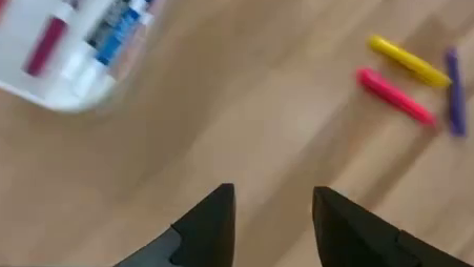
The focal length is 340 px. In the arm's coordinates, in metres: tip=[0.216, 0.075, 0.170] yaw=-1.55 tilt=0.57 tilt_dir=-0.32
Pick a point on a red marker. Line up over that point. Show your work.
Red marker: pixel (369, 78)
Spot straight below the gripper: (218, 206)
Gap right in the picture ≈ 0.132 m
Gap up in the picture ≈ 0.112 m
Picture right, in the arm's axes = (cos(yaw), sin(yaw)) = (cos(-1.55), sin(-1.55)) = (0.021, -1.000)
Picture up, in the arm's axes = (-sin(yaw), cos(yaw)) = (1.000, 0.021)
Move = gap right * picture right + gap up * picture up = 0.132 * (0.021, -1.000) + 0.112 * (1.000, 0.021) = (0.115, -0.130) m
Target = tip + move = (0.216, 0.075) + (0.115, -0.130) = (0.331, -0.055) m
Distance to move = sqrt(0.115^2 + (-0.130)^2) = 0.174 m
Lined up before moving (within 0.02 m)? 0.174 >= 0.02, so no
